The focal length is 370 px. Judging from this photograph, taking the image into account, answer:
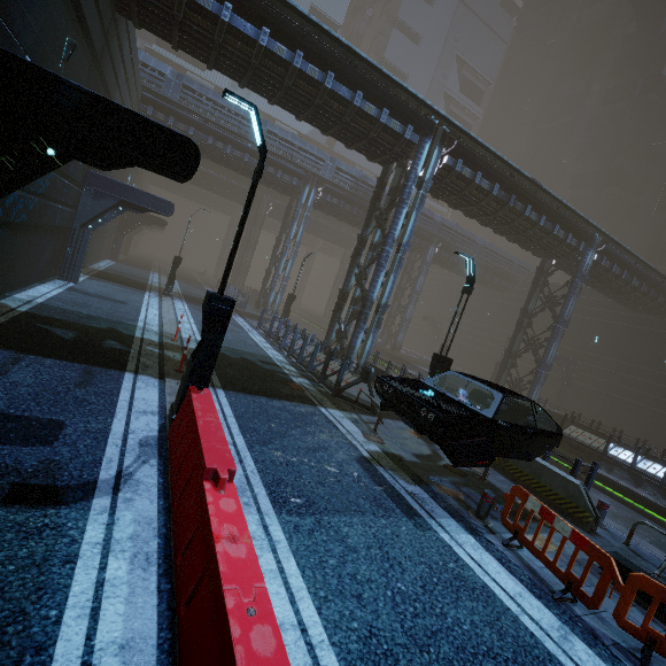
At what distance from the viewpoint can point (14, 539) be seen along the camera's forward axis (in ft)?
11.2

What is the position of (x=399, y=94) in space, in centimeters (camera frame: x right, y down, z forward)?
(278, -1007, 1550)

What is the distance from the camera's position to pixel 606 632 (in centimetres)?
507

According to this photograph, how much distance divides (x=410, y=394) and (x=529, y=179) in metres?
16.9

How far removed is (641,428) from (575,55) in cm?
6273

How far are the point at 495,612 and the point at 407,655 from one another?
5.65 feet

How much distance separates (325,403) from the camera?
11214mm

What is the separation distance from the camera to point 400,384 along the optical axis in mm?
8054

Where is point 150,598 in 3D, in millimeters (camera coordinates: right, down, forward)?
(-1664, 2427, 3351)

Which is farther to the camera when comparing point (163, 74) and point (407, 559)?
point (163, 74)

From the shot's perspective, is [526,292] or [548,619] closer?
[548,619]

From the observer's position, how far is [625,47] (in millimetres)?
50239

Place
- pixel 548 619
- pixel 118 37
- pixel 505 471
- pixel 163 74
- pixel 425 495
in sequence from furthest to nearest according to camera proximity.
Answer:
pixel 163 74
pixel 118 37
pixel 505 471
pixel 425 495
pixel 548 619

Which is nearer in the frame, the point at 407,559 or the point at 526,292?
the point at 407,559

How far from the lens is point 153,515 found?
4366 mm

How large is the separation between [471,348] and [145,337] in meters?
40.4

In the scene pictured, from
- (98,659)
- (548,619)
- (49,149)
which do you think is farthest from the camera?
(49,149)

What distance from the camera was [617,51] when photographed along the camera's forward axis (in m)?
54.8

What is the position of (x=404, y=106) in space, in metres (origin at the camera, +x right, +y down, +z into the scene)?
(2.99, -9.48, 15.33)

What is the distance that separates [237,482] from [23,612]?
286 cm

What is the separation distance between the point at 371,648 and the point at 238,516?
1829mm

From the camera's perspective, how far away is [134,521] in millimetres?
4127

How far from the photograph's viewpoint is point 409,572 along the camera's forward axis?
16.0ft
